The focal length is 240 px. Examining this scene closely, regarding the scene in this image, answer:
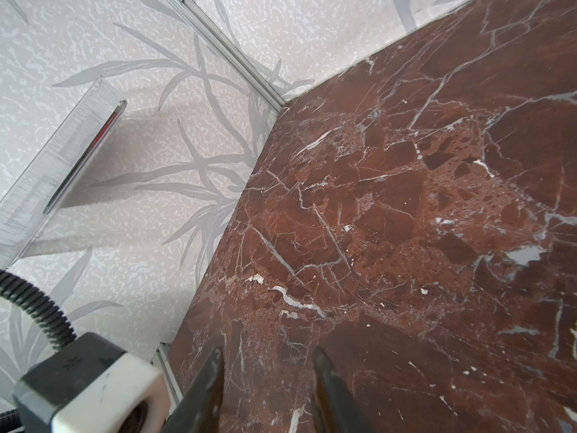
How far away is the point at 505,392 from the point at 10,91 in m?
0.788

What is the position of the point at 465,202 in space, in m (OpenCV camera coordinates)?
(0.175, -0.013, 0.264)

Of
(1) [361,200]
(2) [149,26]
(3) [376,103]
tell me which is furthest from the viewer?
(2) [149,26]

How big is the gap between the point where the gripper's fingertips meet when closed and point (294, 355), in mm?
249

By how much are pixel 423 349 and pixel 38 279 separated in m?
0.664

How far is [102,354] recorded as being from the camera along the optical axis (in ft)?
0.306

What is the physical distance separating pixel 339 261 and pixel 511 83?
260mm

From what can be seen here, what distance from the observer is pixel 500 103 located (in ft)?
0.942

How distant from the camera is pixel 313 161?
0.486 meters

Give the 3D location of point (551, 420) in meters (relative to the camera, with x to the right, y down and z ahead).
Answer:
(0.163, 0.119, 0.170)

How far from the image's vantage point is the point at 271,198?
1.751ft

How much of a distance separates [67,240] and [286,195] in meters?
0.473

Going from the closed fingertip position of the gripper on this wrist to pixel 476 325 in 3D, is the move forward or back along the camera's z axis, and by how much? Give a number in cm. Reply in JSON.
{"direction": "forward", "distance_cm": 12.0}

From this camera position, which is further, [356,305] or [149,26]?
[149,26]

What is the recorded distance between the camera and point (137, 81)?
542 millimetres

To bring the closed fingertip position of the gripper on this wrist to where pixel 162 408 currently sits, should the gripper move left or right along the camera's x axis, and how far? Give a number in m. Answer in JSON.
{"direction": "left", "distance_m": 0.043}

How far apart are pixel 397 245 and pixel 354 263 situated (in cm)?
5.5

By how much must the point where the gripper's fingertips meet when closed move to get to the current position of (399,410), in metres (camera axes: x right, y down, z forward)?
(0.105, 0.105, 0.126)

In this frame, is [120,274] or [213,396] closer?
[213,396]

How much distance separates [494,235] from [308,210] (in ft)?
0.807

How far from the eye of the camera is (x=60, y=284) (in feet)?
1.526

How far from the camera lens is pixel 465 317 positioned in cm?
22.1

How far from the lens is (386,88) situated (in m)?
0.434

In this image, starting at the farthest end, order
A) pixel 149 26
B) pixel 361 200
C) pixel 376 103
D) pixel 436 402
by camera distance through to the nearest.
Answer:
1. pixel 149 26
2. pixel 376 103
3. pixel 361 200
4. pixel 436 402

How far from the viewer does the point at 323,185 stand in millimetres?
431

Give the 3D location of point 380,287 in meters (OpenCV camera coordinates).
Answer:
(0.099, 0.074, 0.280)

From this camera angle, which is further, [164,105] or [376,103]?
[164,105]
